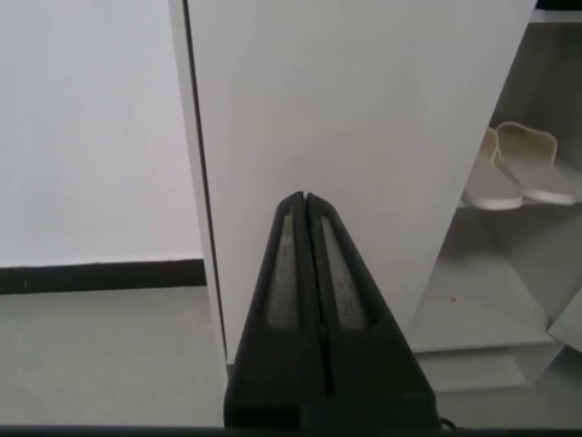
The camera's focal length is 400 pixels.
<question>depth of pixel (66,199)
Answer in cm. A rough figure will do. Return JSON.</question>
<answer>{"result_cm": 60}</answer>
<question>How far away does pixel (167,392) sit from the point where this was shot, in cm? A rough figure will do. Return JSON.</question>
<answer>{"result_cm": 59}</answer>
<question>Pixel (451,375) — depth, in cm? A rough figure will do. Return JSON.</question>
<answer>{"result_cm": 63}</answer>
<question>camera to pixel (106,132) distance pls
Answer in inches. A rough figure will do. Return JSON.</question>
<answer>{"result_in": 21}</answer>
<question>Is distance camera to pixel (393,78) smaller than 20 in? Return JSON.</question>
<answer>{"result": true}</answer>
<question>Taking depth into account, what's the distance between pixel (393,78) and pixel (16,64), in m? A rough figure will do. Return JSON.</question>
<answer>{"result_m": 0.46}</answer>
